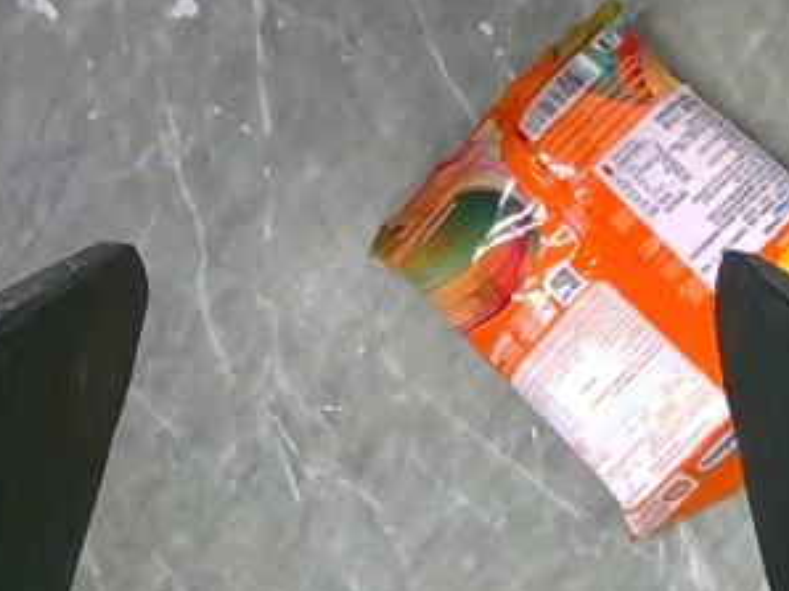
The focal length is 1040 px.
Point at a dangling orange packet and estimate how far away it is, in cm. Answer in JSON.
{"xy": [565, 239], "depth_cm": 36.5}
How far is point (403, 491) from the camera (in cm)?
40.4
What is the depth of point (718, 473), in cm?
36.0
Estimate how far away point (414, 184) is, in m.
0.416
